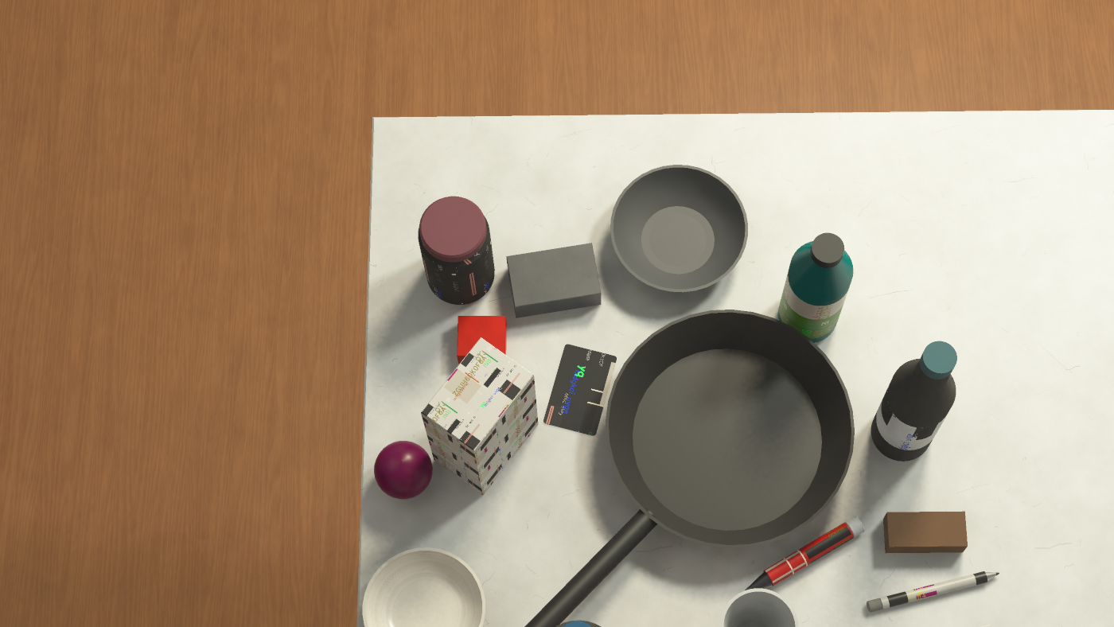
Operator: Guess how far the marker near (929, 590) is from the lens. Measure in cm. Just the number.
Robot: 189
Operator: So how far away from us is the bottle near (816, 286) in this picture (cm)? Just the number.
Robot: 186
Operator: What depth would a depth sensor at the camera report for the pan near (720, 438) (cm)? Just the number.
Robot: 195
